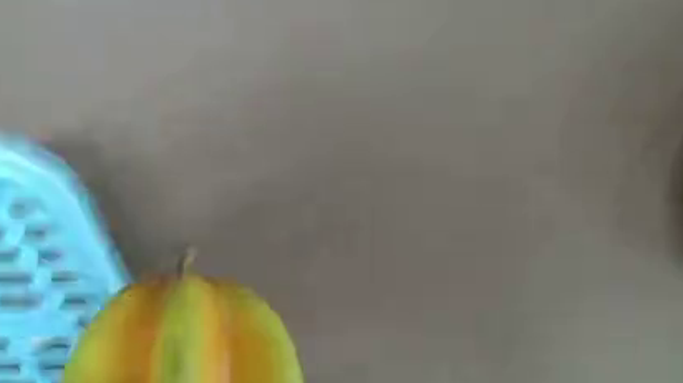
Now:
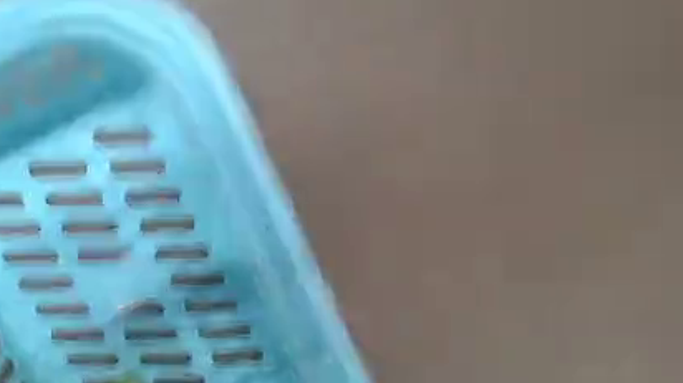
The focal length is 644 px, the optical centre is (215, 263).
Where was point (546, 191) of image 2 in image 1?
[387, 258]
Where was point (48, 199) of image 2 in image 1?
out of view
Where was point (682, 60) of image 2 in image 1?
[494, 159]
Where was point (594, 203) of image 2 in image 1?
[427, 268]
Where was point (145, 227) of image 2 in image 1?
[54, 280]
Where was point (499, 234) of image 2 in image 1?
[350, 291]
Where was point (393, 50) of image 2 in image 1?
[260, 144]
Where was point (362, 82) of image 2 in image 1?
[234, 168]
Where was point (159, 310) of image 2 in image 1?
[67, 346]
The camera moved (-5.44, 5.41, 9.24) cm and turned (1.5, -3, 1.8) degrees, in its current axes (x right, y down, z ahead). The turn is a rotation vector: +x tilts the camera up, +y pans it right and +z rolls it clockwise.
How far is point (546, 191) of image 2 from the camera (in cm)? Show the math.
In image 1: (387, 258)
Lens distortion: small
With the camera's turn undone = (387, 258) rotated by (-1.5, 3, -1.8) degrees = (424, 269)
Parallax in x = 424 - 546 = -122 px
Pixels from centre = 424 - 215 = 209 px
Depth = (focal length * move right - pixels from centre * move ahead) / parallax = (644 * (-5.44) - 209 * 9.24) / (-122) = (-3503.36 - 1931.16) / (-122) = -5434.52 / (-122) = 44.5 cm
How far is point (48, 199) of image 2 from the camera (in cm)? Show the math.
In image 1: out of view, so can't triangulate
Depth by eye ~ 42.0 cm
